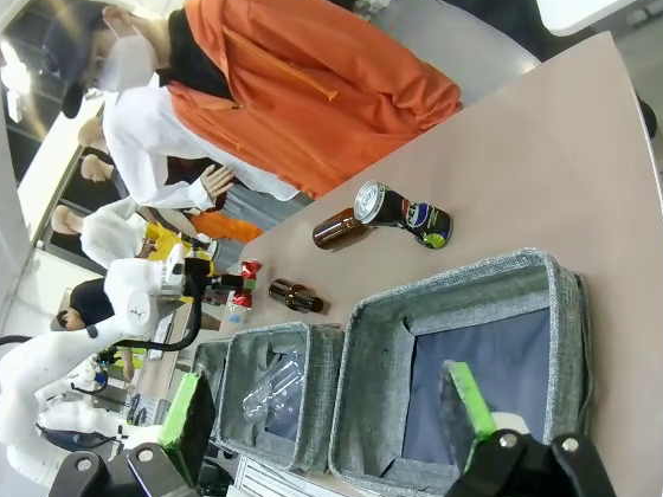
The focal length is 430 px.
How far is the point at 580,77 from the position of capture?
0.457 metres

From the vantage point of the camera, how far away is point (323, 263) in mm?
867

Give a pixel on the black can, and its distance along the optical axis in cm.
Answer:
[404,218], 54.6 cm

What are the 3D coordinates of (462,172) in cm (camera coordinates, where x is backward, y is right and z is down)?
(-60.3, 19.1, -11.2)

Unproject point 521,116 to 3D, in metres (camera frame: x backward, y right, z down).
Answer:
(-0.532, 0.260, -0.181)

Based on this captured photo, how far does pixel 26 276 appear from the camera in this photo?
485.7 cm

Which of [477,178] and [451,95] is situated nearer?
[477,178]

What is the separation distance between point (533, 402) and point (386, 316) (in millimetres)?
230

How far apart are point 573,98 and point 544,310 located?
27.3 cm

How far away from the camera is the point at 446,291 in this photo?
451mm

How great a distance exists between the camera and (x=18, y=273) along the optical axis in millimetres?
4694

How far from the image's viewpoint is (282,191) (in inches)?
52.86

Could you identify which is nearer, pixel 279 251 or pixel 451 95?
pixel 451 95

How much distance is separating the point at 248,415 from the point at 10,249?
4925mm

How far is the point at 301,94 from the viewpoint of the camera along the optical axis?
788 mm

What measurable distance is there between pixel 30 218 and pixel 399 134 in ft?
17.517

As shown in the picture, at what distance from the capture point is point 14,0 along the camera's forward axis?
241.5 cm

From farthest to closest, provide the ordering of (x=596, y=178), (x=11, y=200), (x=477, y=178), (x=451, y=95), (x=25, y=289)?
1. (x=25, y=289)
2. (x=11, y=200)
3. (x=451, y=95)
4. (x=477, y=178)
5. (x=596, y=178)
